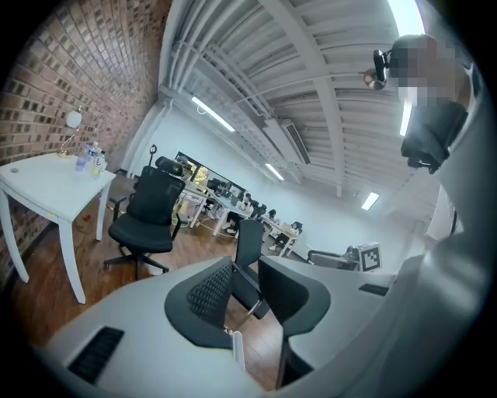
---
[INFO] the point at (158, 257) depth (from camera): 4 ft
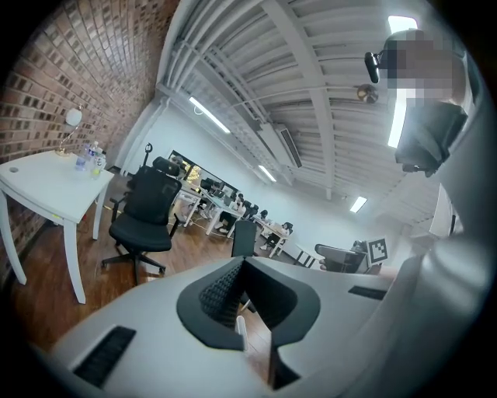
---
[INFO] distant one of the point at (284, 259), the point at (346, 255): the point at (284, 259)
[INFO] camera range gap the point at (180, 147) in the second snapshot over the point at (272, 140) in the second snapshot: 2 ft
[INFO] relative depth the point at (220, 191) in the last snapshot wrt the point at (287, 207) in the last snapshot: -4 ft
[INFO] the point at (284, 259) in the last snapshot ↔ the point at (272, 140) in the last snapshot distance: 12 ft
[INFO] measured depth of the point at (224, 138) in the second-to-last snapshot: 11 ft
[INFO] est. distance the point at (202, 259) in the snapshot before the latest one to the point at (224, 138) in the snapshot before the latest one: 11 ft
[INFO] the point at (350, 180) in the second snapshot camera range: 9 ft
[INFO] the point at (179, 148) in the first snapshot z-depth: 11 ft
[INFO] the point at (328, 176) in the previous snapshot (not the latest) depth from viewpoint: 11 ft
